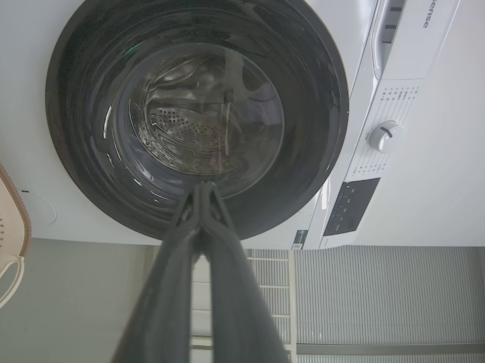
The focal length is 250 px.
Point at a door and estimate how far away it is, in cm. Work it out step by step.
Pixel: (86, 125)
Edge pixels: (47, 119), (347, 119)
Size in pixels = 347 − 47 = 300 px
Physical size ≈ 48.9 cm
Distance from the camera = focal length × physical size / size in pixels = 250 × 48.9 / 300 = 40.8 cm
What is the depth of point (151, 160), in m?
0.543
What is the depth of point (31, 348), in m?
0.685
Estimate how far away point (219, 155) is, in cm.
52.4
